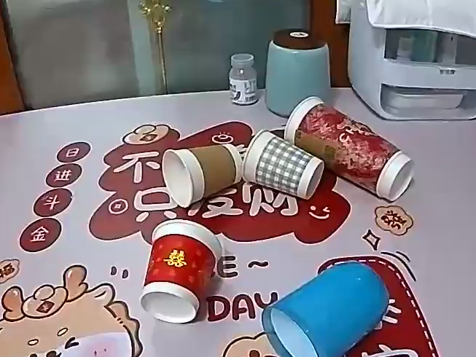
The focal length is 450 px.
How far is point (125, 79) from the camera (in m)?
0.883
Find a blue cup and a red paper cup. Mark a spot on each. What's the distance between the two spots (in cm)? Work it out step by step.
Blue cup: pixel (324, 320), depth ≈ 35.1 cm
Red paper cup: pixel (178, 279), depth ≈ 40.2 cm
Difference in the image plane ≈ 12.4 cm
Depth difference = 40.2 − 35.1 = 5.1 cm
Total distance = √(difference in the image plane² + depth difference²) = √(12.4² + 5.1²) = 13.4 cm
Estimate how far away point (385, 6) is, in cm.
56.7
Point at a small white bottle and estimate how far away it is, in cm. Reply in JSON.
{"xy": [243, 80], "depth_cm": 75.9}
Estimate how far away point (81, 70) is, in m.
0.858
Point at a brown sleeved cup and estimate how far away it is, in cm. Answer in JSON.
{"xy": [203, 175], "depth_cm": 53.5}
